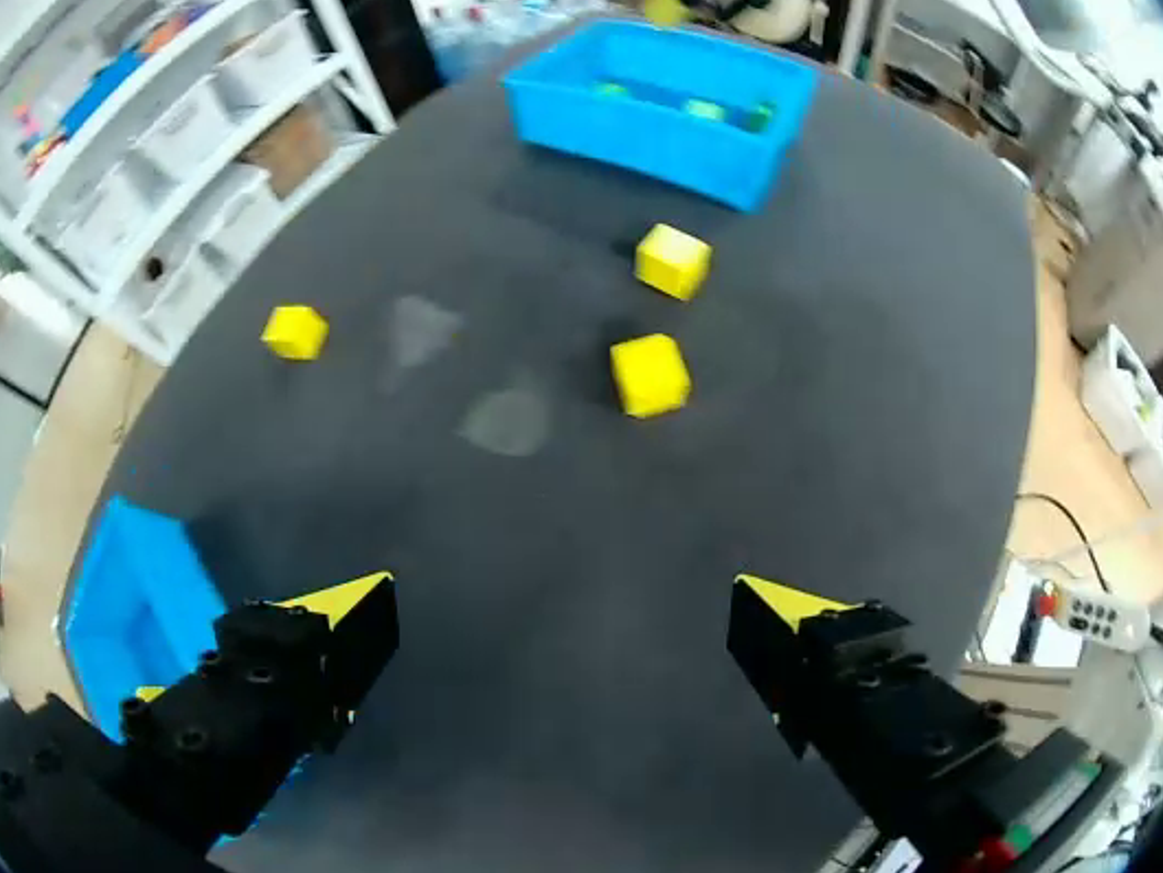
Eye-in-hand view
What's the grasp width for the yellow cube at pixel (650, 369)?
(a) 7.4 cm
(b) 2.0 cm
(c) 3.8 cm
c
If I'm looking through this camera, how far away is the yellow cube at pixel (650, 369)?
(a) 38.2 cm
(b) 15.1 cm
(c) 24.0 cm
c
